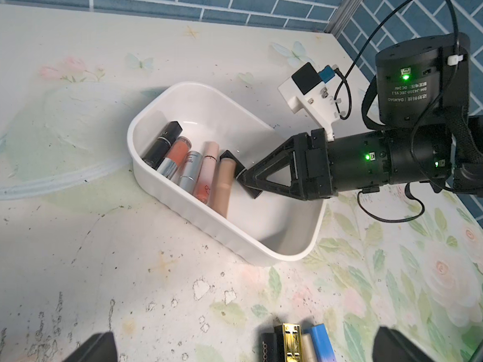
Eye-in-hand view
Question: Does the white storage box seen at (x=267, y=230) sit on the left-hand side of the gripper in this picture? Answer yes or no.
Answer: no

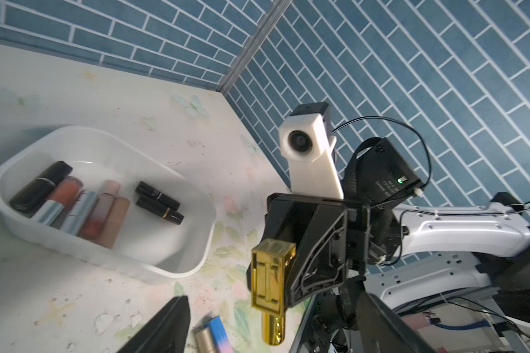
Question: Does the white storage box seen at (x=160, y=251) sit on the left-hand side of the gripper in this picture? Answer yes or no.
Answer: yes

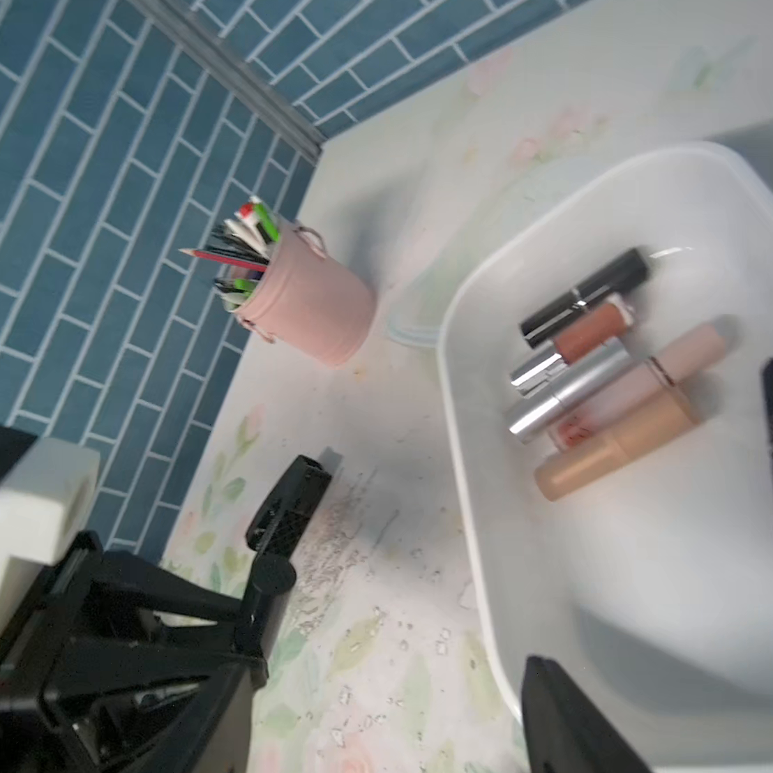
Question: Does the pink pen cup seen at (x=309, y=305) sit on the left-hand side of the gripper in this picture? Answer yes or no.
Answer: yes

